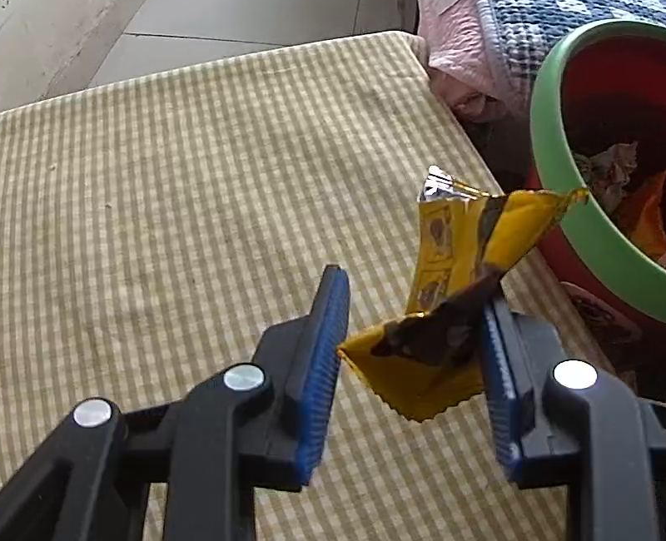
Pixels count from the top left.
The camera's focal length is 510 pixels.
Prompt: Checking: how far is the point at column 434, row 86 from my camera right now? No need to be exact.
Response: roughly 413 mm

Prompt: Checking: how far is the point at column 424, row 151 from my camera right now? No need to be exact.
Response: roughly 377 mm

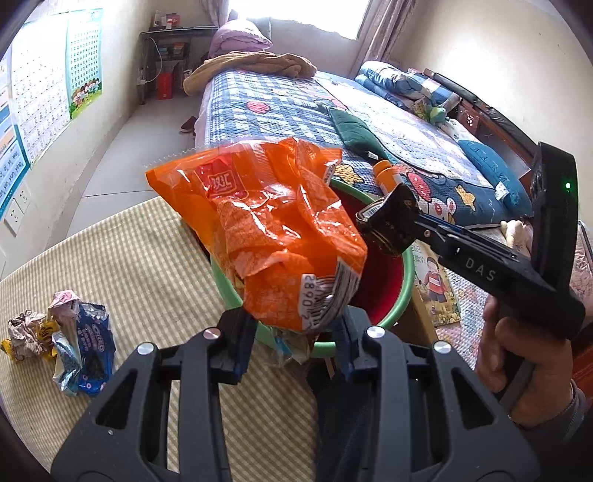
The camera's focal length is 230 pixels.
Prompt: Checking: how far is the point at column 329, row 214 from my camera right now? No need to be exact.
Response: roughly 91 mm

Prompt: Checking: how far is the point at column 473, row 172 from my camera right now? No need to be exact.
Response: roughly 1010 mm

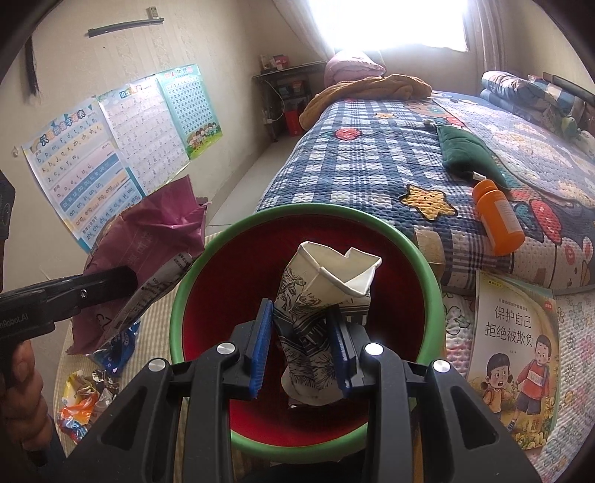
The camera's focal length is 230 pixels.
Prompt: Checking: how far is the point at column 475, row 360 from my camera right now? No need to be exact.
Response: roughly 192 mm

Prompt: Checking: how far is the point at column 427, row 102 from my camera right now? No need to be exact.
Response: roughly 854 mm

